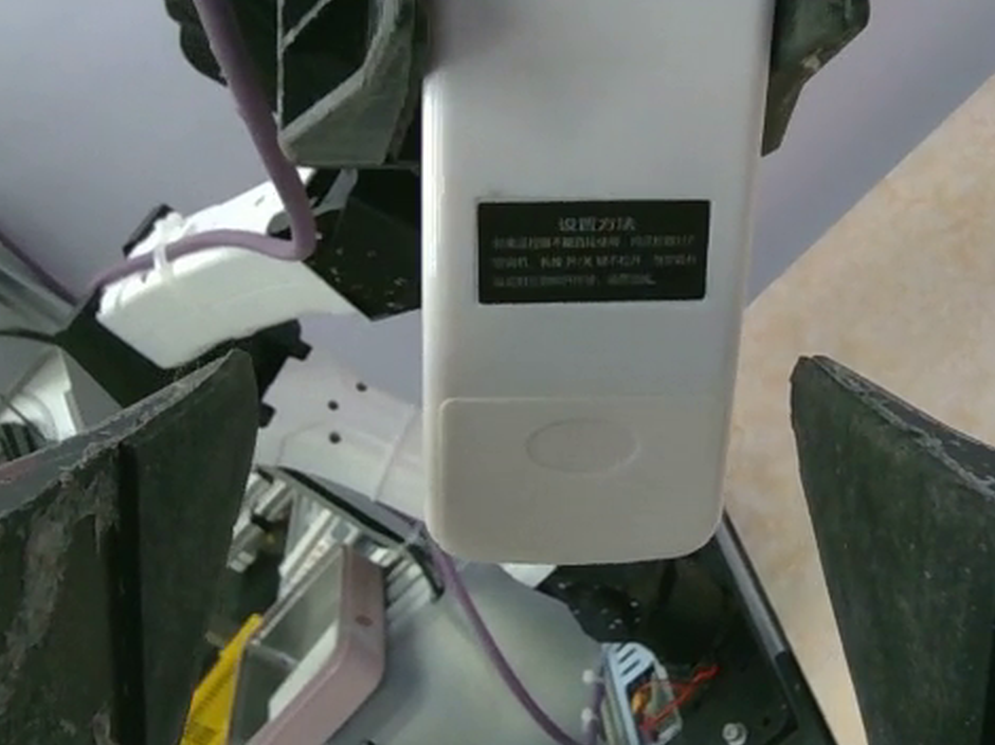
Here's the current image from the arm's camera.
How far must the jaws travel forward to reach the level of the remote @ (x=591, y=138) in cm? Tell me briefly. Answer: Around 2.5 cm forward.
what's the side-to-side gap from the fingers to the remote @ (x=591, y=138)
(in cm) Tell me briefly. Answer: Should be 1.1 cm to the right.
